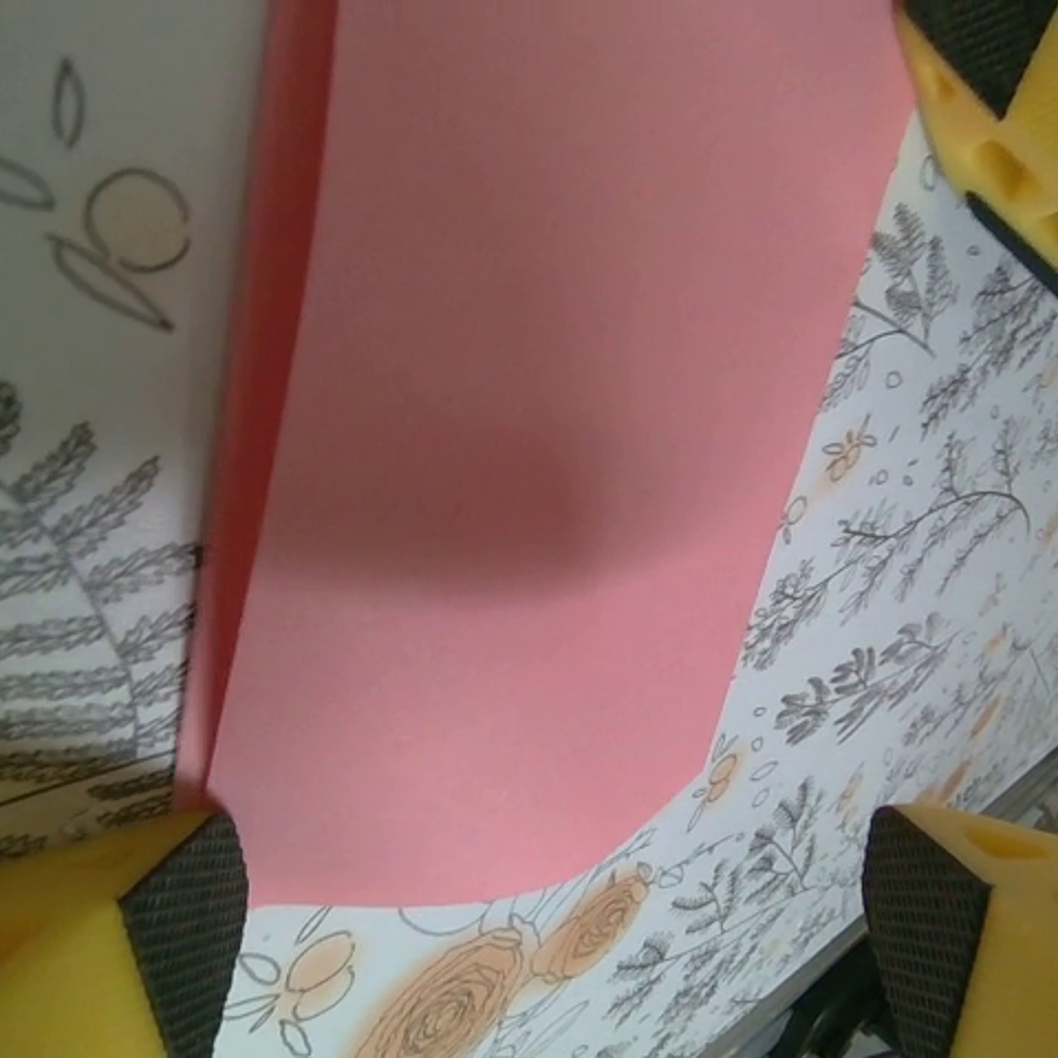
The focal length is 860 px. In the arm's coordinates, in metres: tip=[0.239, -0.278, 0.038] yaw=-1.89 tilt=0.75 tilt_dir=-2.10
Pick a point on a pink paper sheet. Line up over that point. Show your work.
Pink paper sheet: at (596, 210)
Spot straight below the gripper: (421, 723)
Offset right in the picture ≈ 0.028 m
Offset up in the picture ≈ 0.058 m
Picture right, in the arm's axes = (cos(yaw), sin(yaw)) = (cos(-1.89), sin(-1.89)) = (-0.314, -0.949)
Picture up, in the arm's axes = (-sin(yaw), cos(yaw)) = (0.949, -0.314)
Move = offset right × picture right + offset up × picture up = 0.028 × (-0.314, -0.949) + 0.058 × (0.949, -0.314) = (0.046, -0.045) m
Target = tip + move = (0.239, -0.278) + (0.046, -0.045) = (0.285, -0.323) m
Length of the move = √(0.046² + (-0.045)²) = 0.064 m
Lined up to begin with (within 0.02 m)? 0.064 ≥ 0.02, so no
